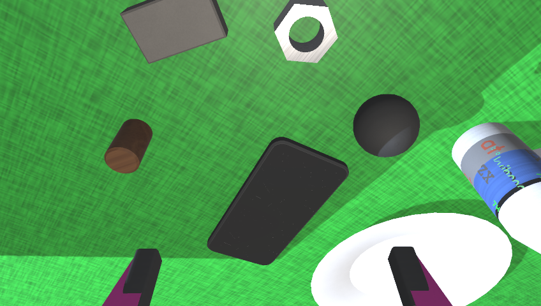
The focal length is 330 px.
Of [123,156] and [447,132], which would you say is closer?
[123,156]

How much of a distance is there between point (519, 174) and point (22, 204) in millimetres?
383

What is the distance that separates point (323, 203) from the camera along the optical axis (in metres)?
0.288

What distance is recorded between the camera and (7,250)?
326 millimetres

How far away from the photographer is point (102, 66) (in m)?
0.216

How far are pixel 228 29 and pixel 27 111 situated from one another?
0.156 meters

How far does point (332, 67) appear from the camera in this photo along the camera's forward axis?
221 mm

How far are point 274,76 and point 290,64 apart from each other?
1.4cm

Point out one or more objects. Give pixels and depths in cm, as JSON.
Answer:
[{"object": "block", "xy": [173, 26], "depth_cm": 18.7}, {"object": "phone", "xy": [276, 201], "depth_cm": 28.5}, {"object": "bottle", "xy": [504, 178], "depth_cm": 21.5}, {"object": "plate", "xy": [439, 245], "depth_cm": 33.6}, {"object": "cylinder", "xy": [129, 146], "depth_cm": 21.4}, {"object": "nut", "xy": [314, 44], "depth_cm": 20.0}]

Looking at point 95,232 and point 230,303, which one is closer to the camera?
point 95,232

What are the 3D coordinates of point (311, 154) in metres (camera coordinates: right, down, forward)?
(0.031, 0.001, 0.255)

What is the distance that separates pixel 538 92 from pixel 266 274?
0.294 meters

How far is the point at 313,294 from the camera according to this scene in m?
0.361

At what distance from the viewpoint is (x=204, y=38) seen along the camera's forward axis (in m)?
0.191

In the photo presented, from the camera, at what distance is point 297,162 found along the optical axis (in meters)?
0.259

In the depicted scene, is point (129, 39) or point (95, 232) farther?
point (95, 232)

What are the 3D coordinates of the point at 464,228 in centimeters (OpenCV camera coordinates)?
(18.0, 7.0, 30.8)

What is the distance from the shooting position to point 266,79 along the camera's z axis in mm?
225
